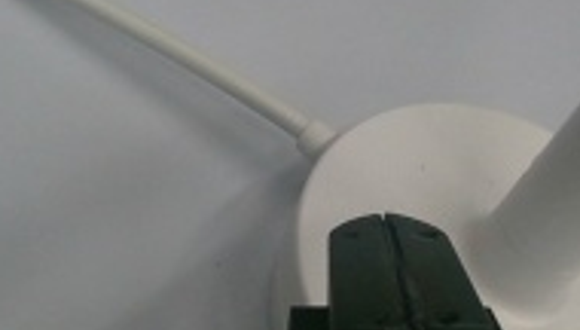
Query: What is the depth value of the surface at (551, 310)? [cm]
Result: Approximately 14.2 cm
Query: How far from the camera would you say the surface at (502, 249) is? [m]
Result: Approximately 0.137 m
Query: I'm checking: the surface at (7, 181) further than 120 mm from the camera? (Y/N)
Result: Y
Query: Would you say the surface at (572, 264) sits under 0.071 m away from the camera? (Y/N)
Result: N
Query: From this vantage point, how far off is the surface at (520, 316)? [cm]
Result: Approximately 14.0 cm
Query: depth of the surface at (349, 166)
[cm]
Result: Approximately 15.8 cm
